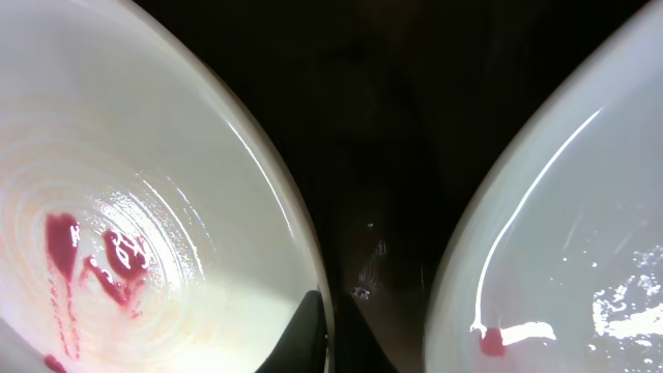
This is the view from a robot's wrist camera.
Operator: camera to the point at (321,284) distance pls
Robot: 3.8in, roughly.
Operator: Compute the depth of the point at (236,142) in camera coordinates.
Robot: Roughly 3.4in.
Operator: Depth to the point at (241,170), please.
Robot: 3.5in or so.
Operator: Tell me the distance from the viewpoint to the point at (457,113).
Robot: Roughly 3.1in from the viewpoint.
Operator: which is deeper the point at (135,133) or the point at (515,159)
Robot: Probably the point at (135,133).
Operator: What's the z-distance of the point at (53,310) from the camera?
Robot: I'd estimate 5.3in.
Operator: How far is the point at (515,159) away from the point at (241,170)?
Robot: Best guess: 2.6in.
Operator: I want to know how far the point at (135,133) is from the point at (457,113).
Robot: About 3.4in apart.
